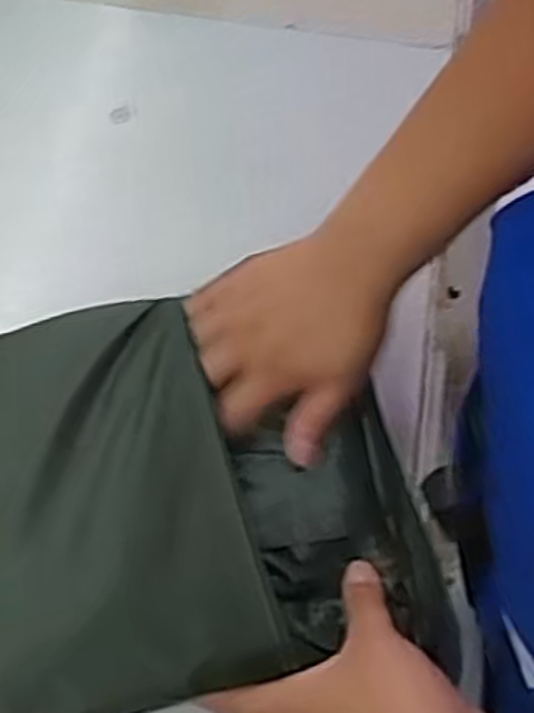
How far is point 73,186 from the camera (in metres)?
0.67

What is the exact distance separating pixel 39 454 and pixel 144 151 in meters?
0.28

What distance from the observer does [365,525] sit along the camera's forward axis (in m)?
0.51

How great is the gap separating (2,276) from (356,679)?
35.2 cm

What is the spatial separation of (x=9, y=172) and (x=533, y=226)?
0.45 m

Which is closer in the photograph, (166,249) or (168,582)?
(168,582)

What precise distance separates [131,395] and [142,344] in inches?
1.48

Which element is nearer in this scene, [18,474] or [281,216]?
[18,474]

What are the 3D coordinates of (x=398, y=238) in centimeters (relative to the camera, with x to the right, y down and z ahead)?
(6.9, -6.3, 49.0)

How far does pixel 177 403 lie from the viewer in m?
0.50

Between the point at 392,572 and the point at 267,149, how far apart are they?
1.137ft

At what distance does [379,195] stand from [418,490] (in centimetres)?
19.2

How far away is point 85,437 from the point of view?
19.65 inches

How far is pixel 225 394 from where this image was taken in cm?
52.2

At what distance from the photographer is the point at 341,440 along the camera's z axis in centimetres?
52.0

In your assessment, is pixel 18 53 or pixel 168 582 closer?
pixel 168 582

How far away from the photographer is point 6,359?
551 millimetres

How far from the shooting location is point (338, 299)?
0.50m

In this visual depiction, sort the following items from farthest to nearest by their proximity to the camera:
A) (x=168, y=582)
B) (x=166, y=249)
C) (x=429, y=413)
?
(x=166, y=249), (x=429, y=413), (x=168, y=582)

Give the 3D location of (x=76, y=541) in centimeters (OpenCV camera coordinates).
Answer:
(-9.7, 9.3, 46.8)

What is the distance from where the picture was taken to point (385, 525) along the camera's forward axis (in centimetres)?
51.4

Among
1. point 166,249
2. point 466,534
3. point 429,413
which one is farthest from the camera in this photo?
point 166,249

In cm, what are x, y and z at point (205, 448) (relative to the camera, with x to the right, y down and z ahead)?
(-3.3, 4.8, 49.1)
